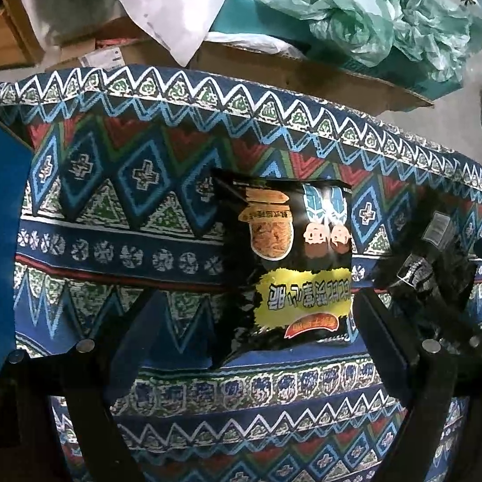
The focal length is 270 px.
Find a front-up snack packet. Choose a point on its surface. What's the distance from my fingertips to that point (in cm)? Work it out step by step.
Where the fingertips would meet: pixel (257, 286), depth: about 13.1 cm
Front-up snack packet: pixel (287, 235), depth: about 13.1 cm
Ahead = object depth - fingertip depth = 13.1 - 13.1 = 0.0 cm
Right of the fingertips: about 1.5 cm
Down from the fingertips: about -2.5 cm
Total distance = sqrt(ahead^2 + right^2 + down^2) = sqrt(0.0^2 + 1.5^2 + (-2.5)^2) = 2.9 cm
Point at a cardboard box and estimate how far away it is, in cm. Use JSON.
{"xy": [369, 95], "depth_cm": 32.3}
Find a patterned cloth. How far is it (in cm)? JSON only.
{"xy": [117, 217], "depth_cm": 12.3}
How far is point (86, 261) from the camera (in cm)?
11.4
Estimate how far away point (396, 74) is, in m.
0.265
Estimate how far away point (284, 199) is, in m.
0.137
